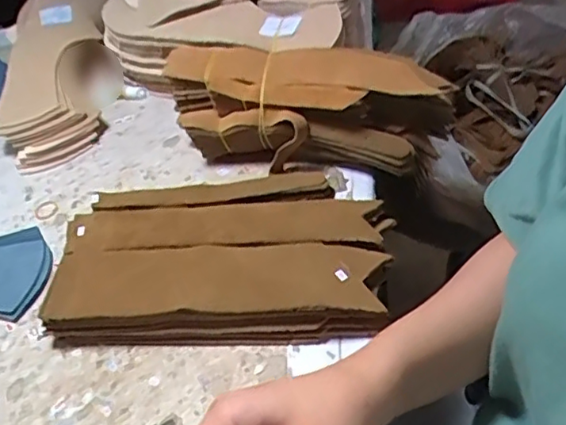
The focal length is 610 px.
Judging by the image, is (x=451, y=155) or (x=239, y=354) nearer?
(x=239, y=354)

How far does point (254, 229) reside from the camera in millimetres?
453

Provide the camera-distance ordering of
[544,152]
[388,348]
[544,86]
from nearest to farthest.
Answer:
[388,348] < [544,152] < [544,86]

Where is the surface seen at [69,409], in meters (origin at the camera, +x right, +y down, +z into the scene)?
(-0.147, 0.136, 0.417)

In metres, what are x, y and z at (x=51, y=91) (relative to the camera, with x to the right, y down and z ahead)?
(-0.262, -0.137, 0.684)

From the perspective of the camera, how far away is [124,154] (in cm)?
57.9

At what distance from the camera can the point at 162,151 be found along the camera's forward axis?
1.890ft

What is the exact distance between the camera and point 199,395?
0.407 m

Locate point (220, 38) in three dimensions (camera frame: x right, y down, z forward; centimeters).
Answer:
(-5.8, -16.1, 56.0)

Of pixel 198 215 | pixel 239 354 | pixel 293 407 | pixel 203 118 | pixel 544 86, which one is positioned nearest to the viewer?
pixel 293 407

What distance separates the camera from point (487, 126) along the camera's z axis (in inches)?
32.34

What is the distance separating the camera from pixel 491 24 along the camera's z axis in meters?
0.888

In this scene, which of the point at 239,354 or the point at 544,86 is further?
the point at 544,86

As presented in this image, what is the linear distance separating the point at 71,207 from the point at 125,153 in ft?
0.238

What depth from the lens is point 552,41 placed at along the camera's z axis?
849 millimetres

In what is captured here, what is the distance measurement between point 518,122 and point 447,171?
0.269m

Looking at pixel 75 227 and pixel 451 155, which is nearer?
pixel 75 227

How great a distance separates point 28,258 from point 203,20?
0.886ft

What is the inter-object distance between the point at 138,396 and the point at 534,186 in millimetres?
299

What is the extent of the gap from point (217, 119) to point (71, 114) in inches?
6.19

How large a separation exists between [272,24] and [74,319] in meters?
0.314

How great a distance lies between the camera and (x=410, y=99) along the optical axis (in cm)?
47.9

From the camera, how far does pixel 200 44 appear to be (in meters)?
0.550
